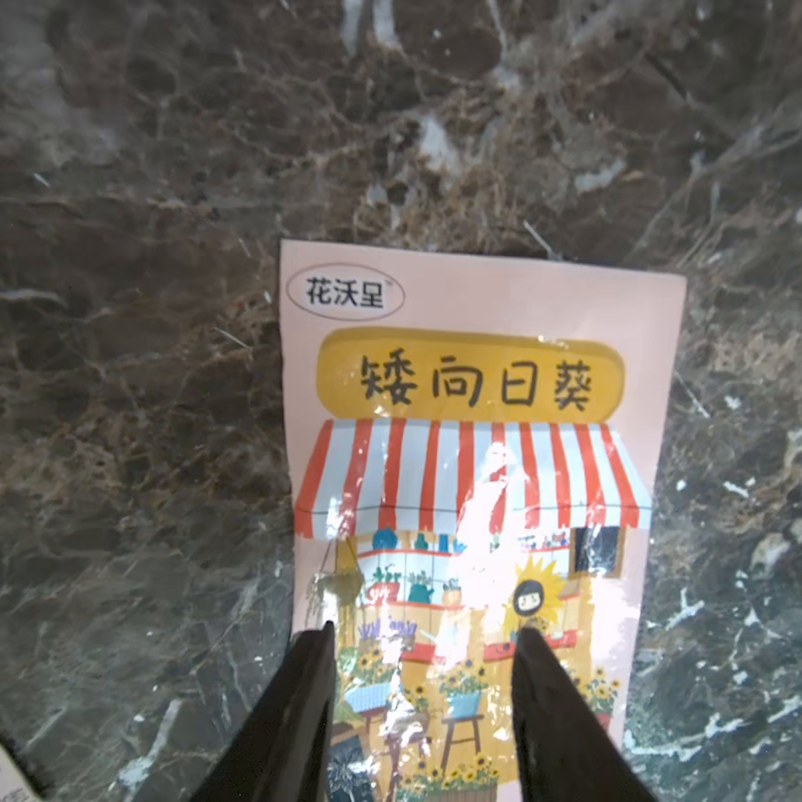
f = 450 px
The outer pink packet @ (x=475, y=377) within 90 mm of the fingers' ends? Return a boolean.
true

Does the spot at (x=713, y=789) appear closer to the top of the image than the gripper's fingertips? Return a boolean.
false

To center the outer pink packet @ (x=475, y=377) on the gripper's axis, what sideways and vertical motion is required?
right by 16 mm, up by 37 mm

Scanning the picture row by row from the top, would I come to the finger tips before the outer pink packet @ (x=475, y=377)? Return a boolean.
false

